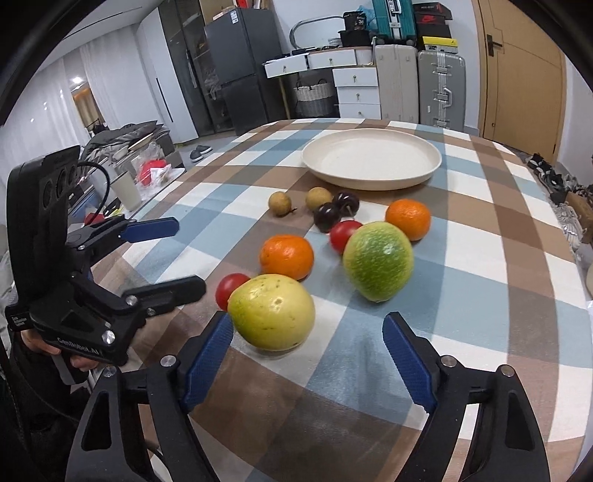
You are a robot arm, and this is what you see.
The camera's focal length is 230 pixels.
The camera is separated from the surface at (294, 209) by 11 inches.
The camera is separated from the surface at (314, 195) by 10 inches.
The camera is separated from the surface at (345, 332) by 6 inches.
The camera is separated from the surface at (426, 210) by 7 inches.
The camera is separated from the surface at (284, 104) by 95 inches.
